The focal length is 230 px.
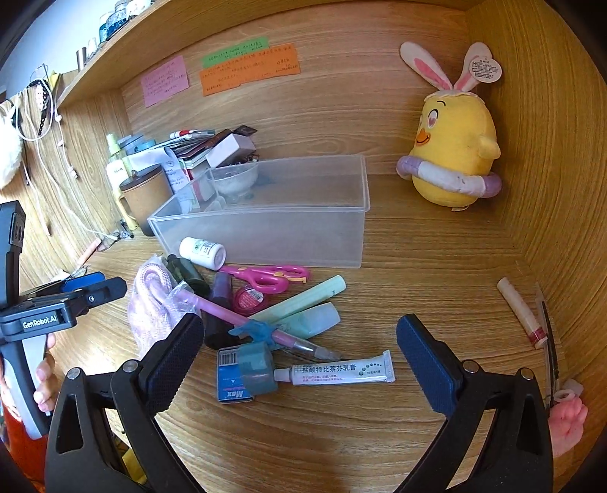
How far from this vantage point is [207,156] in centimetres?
39.4

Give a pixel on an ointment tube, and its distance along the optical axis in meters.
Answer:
(341, 374), 0.145 meters

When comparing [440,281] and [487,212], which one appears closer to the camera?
[440,281]

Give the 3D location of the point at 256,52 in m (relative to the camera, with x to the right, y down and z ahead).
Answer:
(-0.079, -0.367, 0.309)

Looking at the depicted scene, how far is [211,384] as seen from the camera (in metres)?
0.16

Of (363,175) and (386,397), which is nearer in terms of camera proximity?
(386,397)

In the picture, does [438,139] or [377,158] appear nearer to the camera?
[438,139]

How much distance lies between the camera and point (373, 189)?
37.8 cm

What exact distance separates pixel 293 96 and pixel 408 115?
0.689 feet

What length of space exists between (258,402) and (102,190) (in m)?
0.57

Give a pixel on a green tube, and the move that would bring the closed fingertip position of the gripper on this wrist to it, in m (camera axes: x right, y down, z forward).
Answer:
[303, 299], offset (0.003, 0.005, 0.075)

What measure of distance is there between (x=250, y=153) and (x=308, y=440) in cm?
46.5

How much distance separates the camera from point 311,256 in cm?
24.2

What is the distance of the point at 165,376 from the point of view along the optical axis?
2.65 inches

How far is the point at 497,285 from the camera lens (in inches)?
6.86

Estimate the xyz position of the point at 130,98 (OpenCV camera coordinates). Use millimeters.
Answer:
(-435, -399, 388)

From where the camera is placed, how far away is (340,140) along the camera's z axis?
398 mm

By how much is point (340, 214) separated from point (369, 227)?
0.11 metres

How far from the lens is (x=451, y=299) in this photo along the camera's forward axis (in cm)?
18.5
